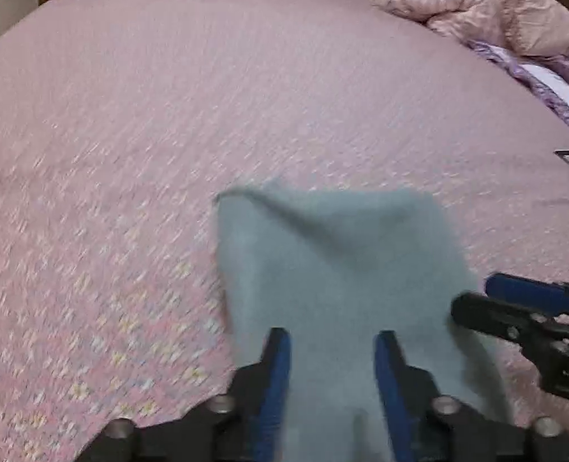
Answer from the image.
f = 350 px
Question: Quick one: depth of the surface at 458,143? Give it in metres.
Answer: 0.426 metres.

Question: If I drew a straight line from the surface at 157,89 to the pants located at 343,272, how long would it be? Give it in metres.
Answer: 0.341 metres.

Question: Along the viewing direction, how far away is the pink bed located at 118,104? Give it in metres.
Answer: 0.364 metres.

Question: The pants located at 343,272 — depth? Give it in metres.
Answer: 0.210 metres.

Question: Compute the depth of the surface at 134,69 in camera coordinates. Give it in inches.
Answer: 16.9 inches.

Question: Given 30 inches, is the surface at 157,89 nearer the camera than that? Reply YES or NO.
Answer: YES.

